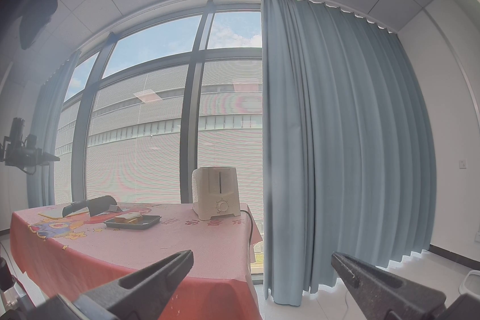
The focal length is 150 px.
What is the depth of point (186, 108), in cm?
95.5
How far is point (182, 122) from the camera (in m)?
0.958
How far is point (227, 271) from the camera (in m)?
0.180
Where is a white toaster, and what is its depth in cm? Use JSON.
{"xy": [215, 189], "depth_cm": 44.1}
